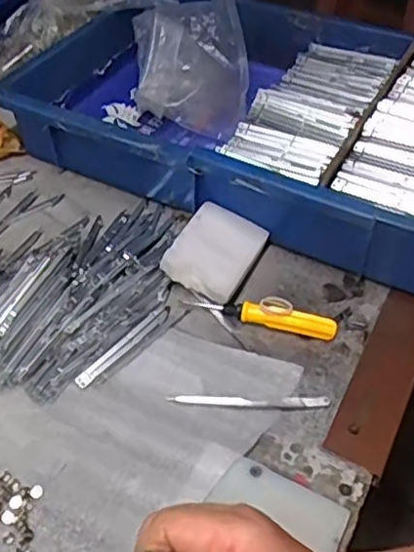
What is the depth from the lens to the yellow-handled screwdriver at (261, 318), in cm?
47.7
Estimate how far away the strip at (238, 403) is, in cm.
42.8
